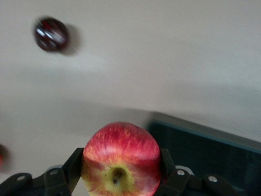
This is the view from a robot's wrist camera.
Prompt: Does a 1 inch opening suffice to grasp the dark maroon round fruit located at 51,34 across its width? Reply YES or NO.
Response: NO.

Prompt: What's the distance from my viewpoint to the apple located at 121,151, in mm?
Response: 125 millimetres.

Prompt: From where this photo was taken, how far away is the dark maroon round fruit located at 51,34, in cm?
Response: 26.8 centimetres.

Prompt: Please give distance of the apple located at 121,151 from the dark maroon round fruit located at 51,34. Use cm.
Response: 24.7 centimetres.

